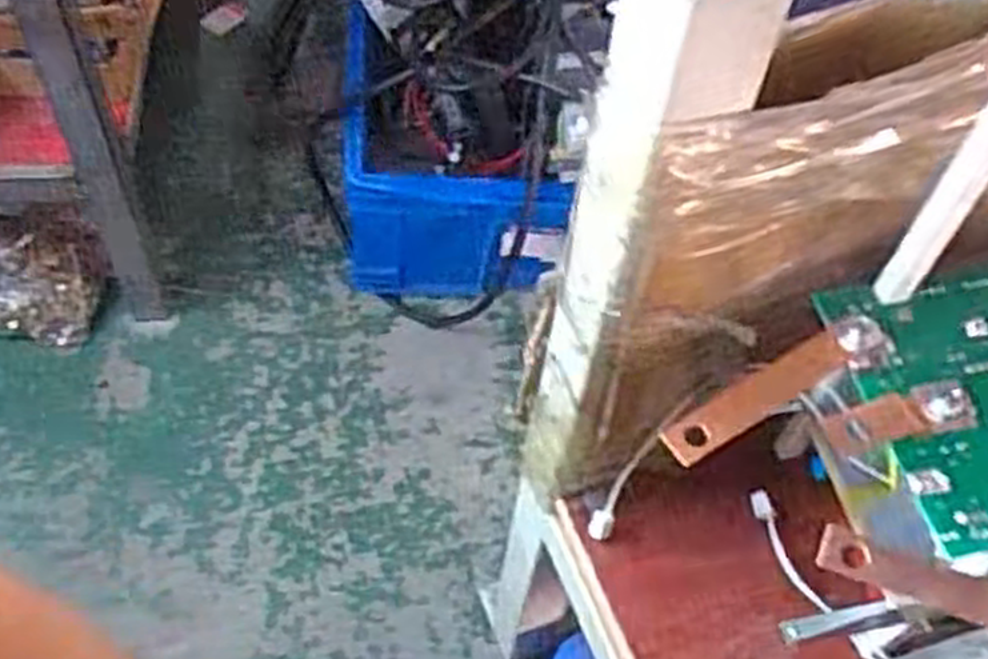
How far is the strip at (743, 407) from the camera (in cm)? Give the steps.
Endpoints: (668, 452), (840, 344)
True size ≈ 8.7 cm
Size in the image = √((840 − 668)² + (452 − 344)²) = 203 px
Focal length ≈ 1010 px
Distance from the camera = focal length × true size ÷ size in the image = 1010 × 8.7 ÷ 203 = 43.3 cm
